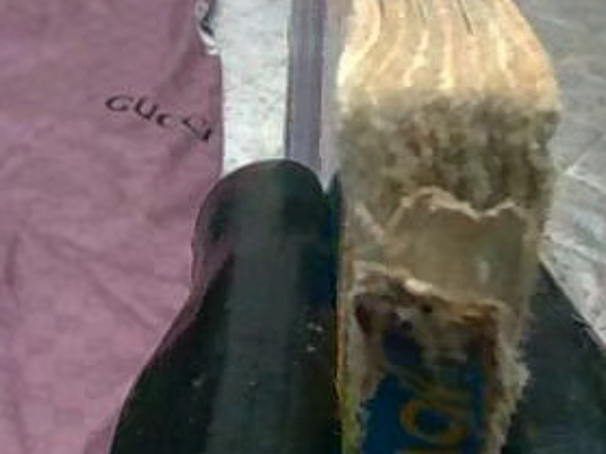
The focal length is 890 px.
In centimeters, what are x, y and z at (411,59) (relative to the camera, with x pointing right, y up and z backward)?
(0.7, 1.2, -6.0)

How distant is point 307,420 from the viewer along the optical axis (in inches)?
2.48

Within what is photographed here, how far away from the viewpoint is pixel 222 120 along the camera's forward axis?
29.94 inches

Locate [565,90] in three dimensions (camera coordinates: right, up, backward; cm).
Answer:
(26.6, 13.9, -88.3)

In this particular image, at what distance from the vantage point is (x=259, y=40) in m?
0.879

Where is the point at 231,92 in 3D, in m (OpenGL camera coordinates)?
(-0.066, 0.124, -0.803)

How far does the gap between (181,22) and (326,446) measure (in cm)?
80.4

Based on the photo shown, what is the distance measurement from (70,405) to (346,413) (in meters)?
0.456

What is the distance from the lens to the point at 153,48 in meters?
0.790

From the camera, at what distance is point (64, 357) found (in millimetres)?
514

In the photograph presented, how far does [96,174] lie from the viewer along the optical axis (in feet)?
2.121

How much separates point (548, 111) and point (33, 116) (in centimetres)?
68.0

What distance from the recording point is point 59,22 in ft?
2.636

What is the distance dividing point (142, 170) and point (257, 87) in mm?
190

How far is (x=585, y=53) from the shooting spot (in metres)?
0.950

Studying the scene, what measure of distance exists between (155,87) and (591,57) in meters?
0.489

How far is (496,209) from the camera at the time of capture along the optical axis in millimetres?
57
